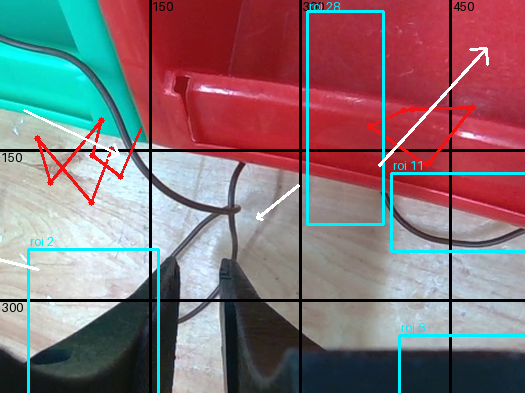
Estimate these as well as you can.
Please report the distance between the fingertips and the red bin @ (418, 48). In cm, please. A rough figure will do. 9 centimeters
